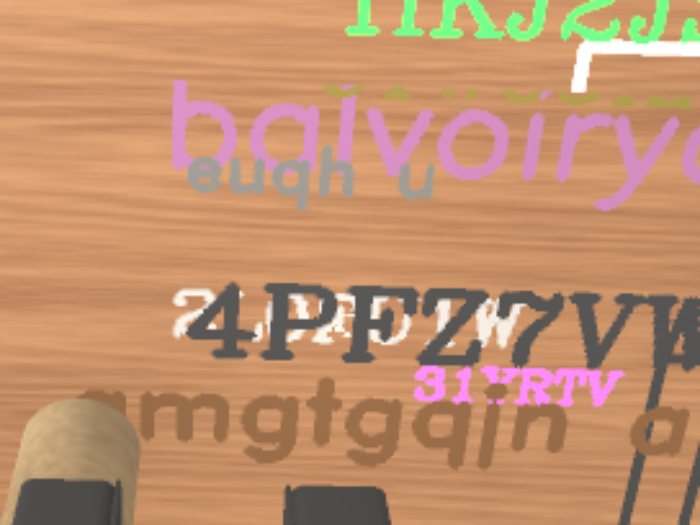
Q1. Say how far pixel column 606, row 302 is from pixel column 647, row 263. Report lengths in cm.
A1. Around 1 centimetre

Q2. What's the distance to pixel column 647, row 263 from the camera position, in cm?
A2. Around 19 centimetres

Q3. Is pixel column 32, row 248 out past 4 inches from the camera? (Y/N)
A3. Y

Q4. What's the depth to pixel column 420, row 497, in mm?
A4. Around 210 millimetres

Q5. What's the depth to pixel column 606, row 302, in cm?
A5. Around 19 centimetres

